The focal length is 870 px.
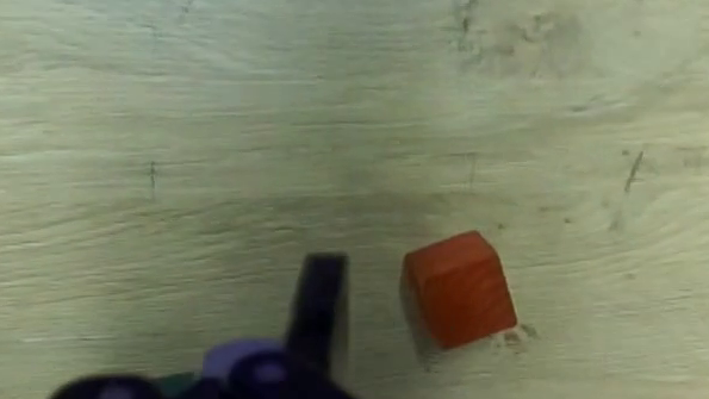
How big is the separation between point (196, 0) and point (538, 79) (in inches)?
6.71

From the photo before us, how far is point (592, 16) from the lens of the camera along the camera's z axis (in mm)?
434

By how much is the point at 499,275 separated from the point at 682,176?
122 mm

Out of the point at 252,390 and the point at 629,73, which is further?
the point at 629,73

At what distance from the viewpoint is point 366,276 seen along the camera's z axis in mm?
448

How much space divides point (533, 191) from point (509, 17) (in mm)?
90

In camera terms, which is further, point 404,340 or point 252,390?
point 404,340

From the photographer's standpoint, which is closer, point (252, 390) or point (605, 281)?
point (252, 390)

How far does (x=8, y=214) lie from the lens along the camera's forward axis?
1.368 feet

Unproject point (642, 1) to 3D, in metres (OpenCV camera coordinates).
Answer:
(0.146, -0.100, 0.436)

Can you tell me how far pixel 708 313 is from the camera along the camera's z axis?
1.587 feet

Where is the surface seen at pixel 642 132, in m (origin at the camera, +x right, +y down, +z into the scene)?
(0.152, -0.035, 0.452)

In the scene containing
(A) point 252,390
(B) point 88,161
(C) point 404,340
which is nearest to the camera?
(A) point 252,390

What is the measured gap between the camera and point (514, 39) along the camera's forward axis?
1.415ft

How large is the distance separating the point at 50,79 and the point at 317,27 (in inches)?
4.86

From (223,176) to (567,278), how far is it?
0.190 metres

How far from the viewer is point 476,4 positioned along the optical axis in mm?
425

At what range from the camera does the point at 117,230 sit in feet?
1.393

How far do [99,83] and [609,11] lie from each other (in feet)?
0.819

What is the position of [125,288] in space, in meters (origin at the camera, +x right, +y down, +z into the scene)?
(-0.111, 0.044, 0.433)

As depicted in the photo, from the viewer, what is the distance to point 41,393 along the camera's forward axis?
0.441 metres

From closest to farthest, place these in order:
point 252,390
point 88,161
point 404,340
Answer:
point 252,390
point 88,161
point 404,340

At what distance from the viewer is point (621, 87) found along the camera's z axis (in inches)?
17.51
